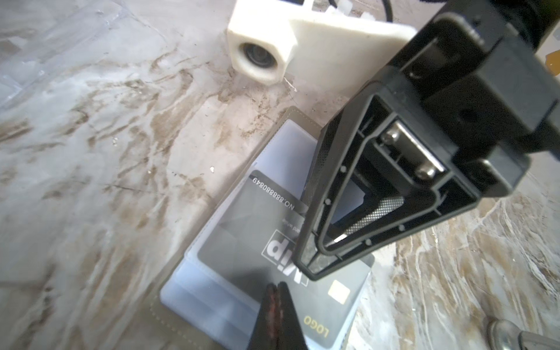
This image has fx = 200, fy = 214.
How far left or right, up or down, and forward or back must the fingertips move to reach the black card near (243,236)?
You'd move 2.0 cm left, 0.9 cm up and 2.7 cm forward.
